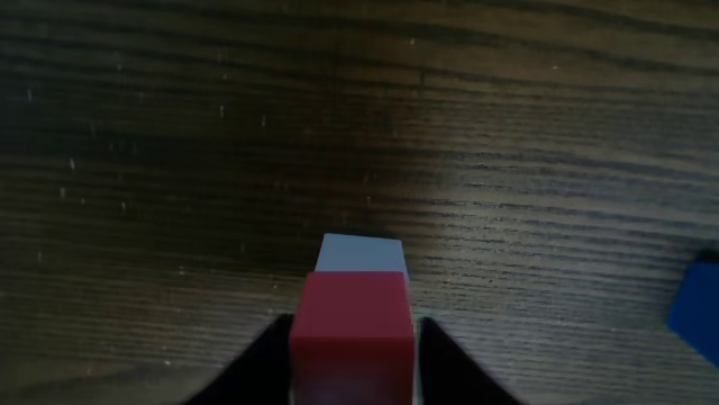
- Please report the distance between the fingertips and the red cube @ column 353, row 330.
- Distance is 2.8 cm.
